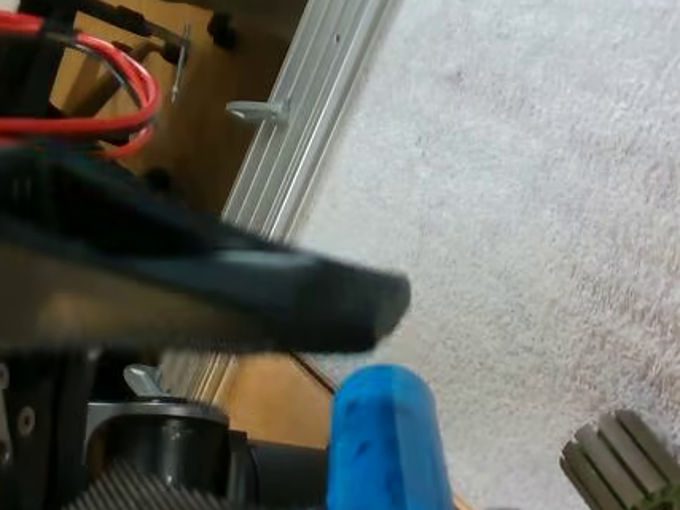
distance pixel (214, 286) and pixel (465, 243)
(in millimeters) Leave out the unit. 415
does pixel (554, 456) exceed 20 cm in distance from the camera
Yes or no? yes
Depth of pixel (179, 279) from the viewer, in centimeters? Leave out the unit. 13.6
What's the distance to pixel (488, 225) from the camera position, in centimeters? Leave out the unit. 53.1
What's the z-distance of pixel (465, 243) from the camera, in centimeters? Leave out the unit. 54.1
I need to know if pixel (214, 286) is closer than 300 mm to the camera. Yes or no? yes
